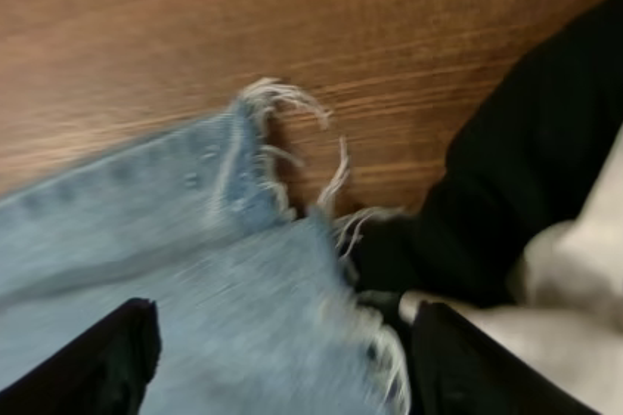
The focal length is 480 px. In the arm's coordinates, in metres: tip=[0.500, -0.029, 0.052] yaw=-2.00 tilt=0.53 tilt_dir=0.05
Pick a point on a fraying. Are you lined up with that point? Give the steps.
Fraying: pixel (352, 222)
Where the gripper would land: (331, 267)
Error right in the image ≈ 0.005 m
Error up in the image ≈ 0.013 m
Image right, in the arm's axes = (cos(yaw), sin(yaw)) = (cos(-2.00), sin(-2.00)) = (-0.416, -0.909)
Image up, in the arm's axes = (-sin(yaw), cos(yaw)) = (0.909, -0.416)
Move = error right × image right + error up × image up = 0.005 × (-0.416, -0.909) + 0.013 × (0.909, -0.416) = (0.010, -0.010) m
Goal = tip + move = (0.500, -0.029) + (0.010, -0.010) = (0.510, -0.039) m
Length of the move = √(0.010² + (-0.010)²) = 0.014 m
Lined up (within 0.02 m)? 0.014 < 0.02, so yes
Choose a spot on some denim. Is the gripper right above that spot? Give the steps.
Denim: pixel (161, 223)
Where the gripper would land: (331, 267)
Error right in the image ≈ -0.063 m
Error up in the image ≈ 0.010 m
Image right, in the arm's axes = (cos(yaw), sin(yaw)) = (cos(-2.00), sin(-2.00)) = (-0.416, -0.909)
Image up, in the arm's axes = (-sin(yaw), cos(yaw)) = (0.909, -0.416)
Move = error right × image right + error up × image up = -0.063 × (-0.416, -0.909) + 0.010 × (0.909, -0.416) = (0.035, 0.053) m
Goal = tip + move = (0.500, -0.029) + (0.035, 0.053) = (0.535, 0.024) m
Length of the move = √(0.035² + 0.053²) = 0.064 m
Lined up (within 0.02 m)? 0.064 ≥ 0.02, so no
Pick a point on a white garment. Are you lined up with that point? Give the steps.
White garment: pixel (580, 331)
Where the gripper would land: (331, 267)
Error right in the image ≈ 0.058 m
Error up in the image ≈ -0.003 m
Image right, in the arm's axes = (cos(yaw), sin(yaw)) = (cos(-2.00), sin(-2.00)) = (-0.416, -0.909)
Image up, in the arm's axes = (-sin(yaw), cos(yaw)) = (0.909, -0.416)
Move = error right × image right + error up × image up = 0.058 × (-0.416, -0.909) + (-0.003) × (0.909, -0.416) = (-0.027, -0.051) m
Goal = tip + move = (0.500, -0.029) + (-0.027, -0.051) = (0.473, -0.080) m
Length of the move = √((-0.027)² + (-0.051)²) = 0.058 m
Lined up (within 0.02 m)? 0.058 ≥ 0.02, so no
